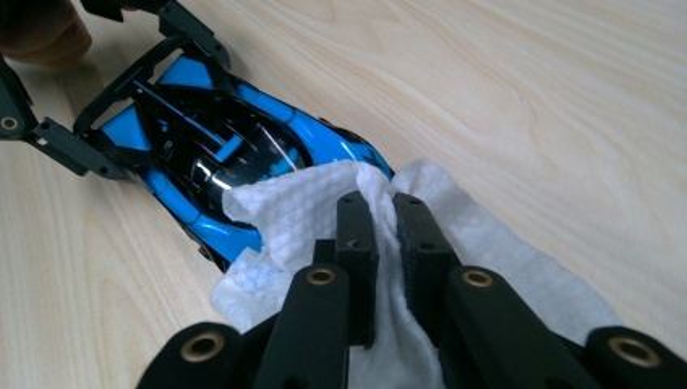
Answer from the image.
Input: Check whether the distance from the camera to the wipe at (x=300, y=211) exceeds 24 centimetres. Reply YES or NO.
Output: NO
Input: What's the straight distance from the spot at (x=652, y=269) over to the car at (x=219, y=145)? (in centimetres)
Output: 15.1 centimetres
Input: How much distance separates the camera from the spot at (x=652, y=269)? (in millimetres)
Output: 107 millimetres
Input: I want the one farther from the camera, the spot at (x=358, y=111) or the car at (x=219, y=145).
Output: the spot at (x=358, y=111)
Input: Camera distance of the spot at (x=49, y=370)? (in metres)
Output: 0.138 metres
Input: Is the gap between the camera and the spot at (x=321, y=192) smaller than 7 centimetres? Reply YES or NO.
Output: NO
